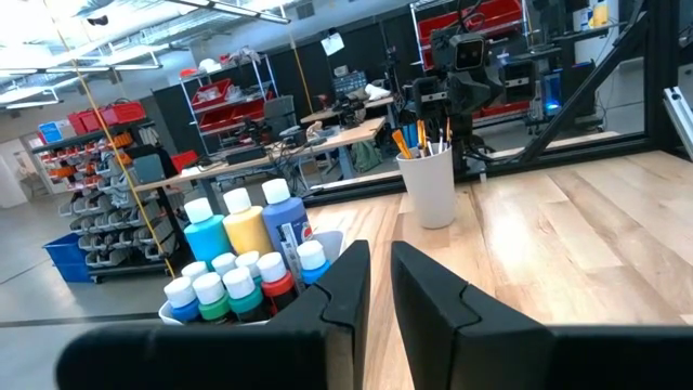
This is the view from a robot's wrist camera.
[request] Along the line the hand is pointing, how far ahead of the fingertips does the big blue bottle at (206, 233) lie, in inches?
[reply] ~10.6 inches
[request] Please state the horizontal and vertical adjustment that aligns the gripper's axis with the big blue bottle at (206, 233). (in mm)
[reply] 177 millimeters left, 121 millimeters down
